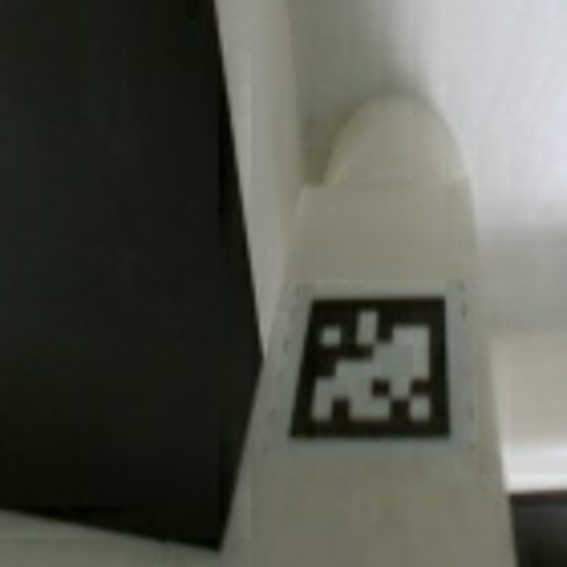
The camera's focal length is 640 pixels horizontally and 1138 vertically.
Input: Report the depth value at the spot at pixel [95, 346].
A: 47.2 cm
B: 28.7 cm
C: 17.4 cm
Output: C
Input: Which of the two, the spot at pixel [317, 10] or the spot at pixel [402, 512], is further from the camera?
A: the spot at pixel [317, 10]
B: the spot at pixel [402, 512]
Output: A
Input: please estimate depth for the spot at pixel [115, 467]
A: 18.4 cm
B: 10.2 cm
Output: A
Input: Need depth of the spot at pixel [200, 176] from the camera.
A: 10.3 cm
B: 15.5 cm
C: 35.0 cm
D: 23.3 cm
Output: B
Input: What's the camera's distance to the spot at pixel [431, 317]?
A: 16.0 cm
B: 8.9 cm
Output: B
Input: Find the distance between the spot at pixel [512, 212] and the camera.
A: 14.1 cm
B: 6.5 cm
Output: A
